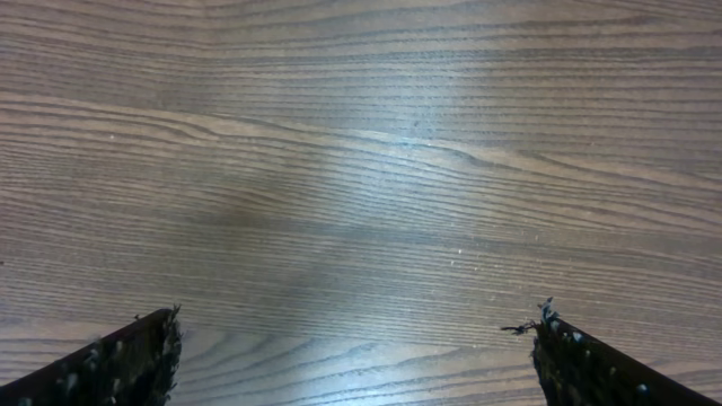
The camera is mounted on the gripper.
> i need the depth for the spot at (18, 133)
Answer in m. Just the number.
0.258
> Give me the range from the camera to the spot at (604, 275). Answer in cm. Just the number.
30.5
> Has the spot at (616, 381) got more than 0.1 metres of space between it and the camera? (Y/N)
N
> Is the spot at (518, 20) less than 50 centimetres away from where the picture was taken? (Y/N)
Y
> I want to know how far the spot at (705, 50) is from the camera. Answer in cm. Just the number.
29.9
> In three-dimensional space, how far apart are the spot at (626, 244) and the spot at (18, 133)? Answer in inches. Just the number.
18.7
